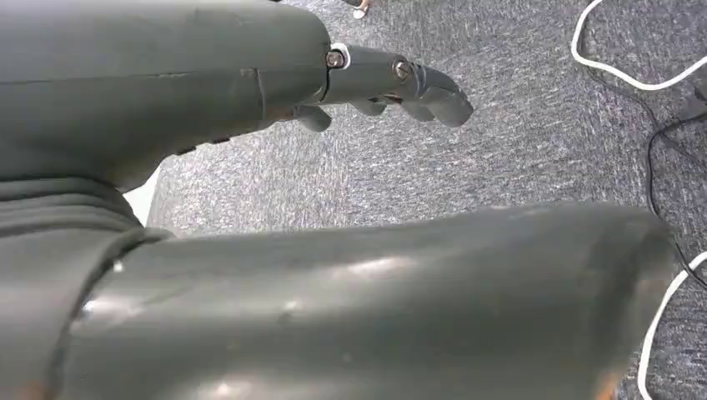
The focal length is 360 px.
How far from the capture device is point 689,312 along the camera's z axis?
276mm

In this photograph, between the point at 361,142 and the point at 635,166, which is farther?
the point at 361,142

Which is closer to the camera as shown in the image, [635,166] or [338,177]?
[635,166]

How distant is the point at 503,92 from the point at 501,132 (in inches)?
2.02

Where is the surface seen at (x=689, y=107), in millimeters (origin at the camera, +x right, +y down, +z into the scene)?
(292, -83, 311)

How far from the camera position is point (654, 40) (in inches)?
13.33

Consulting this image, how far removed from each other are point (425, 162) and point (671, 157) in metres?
0.234

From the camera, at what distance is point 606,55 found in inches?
14.20

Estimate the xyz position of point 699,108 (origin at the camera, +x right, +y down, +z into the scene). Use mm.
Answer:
(296, -80, 307)

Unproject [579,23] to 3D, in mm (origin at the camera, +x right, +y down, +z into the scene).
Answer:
(242, -190, 381)

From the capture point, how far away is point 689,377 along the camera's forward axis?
26.9 cm

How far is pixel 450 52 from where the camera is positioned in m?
0.472

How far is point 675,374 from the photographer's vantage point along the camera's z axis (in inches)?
10.72

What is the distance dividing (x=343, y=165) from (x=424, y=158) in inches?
5.11

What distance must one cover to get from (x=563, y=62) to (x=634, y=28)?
6.4 centimetres

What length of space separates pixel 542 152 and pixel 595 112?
0.060 meters

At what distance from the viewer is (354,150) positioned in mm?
530

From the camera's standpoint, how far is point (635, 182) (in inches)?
12.59

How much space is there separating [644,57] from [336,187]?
375mm

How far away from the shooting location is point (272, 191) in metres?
0.616
